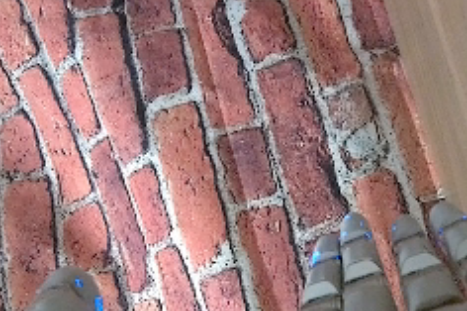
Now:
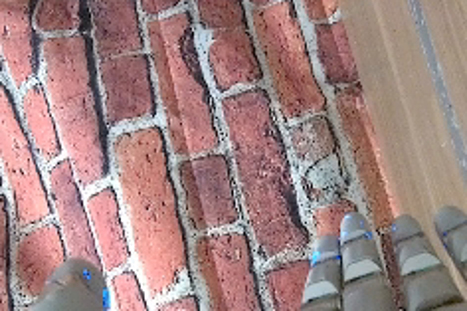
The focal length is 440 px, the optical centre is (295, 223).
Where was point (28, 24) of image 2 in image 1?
[63, 4]
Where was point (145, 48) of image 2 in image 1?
[178, 22]
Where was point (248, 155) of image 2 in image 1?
[285, 127]
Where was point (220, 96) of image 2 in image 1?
[255, 67]
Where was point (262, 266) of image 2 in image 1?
[301, 237]
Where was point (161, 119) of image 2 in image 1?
[197, 94]
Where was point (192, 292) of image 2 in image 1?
[234, 264]
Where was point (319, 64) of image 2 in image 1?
[354, 30]
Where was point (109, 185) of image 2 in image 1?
[149, 161]
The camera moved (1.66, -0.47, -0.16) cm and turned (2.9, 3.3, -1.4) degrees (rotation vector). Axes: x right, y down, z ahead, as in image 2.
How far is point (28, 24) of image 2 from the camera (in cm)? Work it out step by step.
In image 1: (63, 4)
Lens distortion: small, but non-square pixels can throw off triangulation
Estimated depth ≈ 57.4 cm
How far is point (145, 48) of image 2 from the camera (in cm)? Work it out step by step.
In image 1: (178, 22)
Lens distortion: small, but non-square pixels can throw off triangulation
Estimated depth ≈ 56.6 cm
